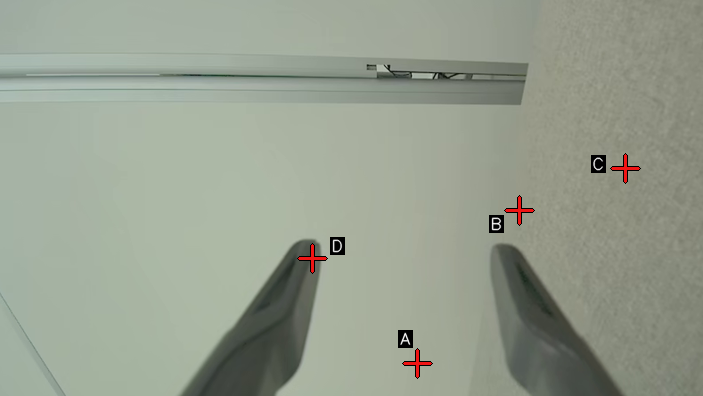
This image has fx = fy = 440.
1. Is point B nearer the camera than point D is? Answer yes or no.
No.
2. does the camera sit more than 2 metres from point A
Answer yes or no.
No.
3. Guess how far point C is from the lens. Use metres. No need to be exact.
About 0.19 metres.
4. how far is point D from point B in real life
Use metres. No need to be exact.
About 0.29 metres.
